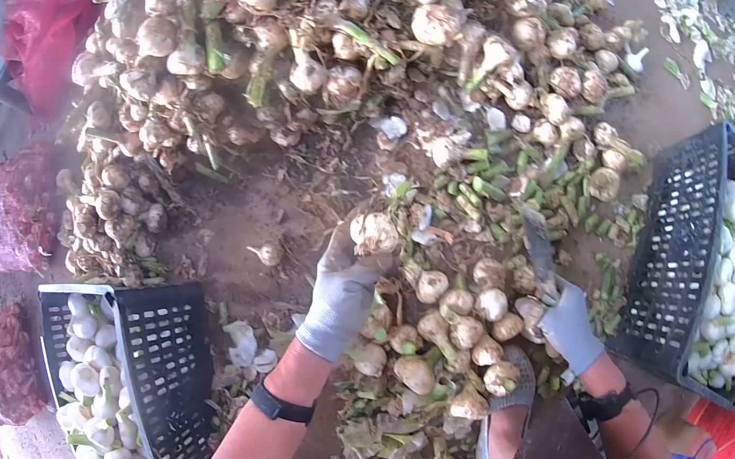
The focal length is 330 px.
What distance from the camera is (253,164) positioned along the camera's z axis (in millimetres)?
562

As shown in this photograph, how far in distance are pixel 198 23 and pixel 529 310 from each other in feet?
1.879

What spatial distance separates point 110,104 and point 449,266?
628 mm

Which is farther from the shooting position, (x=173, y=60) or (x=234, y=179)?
(x=234, y=179)

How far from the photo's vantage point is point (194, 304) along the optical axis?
524mm

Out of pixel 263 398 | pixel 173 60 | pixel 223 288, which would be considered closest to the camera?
pixel 263 398

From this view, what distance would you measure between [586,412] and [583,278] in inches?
10.47

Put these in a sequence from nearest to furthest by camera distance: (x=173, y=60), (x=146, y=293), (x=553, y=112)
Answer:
(x=173, y=60) < (x=146, y=293) < (x=553, y=112)

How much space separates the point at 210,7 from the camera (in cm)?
31.4

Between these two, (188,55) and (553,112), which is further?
(553,112)

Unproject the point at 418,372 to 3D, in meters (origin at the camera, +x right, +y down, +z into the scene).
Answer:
(0.075, 0.208, 0.444)

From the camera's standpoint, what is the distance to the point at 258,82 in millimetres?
390

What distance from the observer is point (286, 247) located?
0.537m

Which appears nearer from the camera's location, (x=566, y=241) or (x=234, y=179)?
(x=566, y=241)

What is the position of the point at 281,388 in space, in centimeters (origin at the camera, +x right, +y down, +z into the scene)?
(-9.0, 16.7, 31.0)

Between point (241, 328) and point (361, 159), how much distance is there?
1.161 ft

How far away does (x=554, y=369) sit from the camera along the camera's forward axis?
0.480 metres

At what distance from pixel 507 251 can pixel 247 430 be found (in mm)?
459

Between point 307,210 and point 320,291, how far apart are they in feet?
0.724

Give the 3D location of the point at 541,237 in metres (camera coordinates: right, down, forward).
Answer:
(0.195, 0.009, 0.334)

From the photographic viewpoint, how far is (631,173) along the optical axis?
508mm

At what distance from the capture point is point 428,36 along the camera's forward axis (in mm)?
366

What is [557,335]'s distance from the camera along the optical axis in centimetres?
33.7
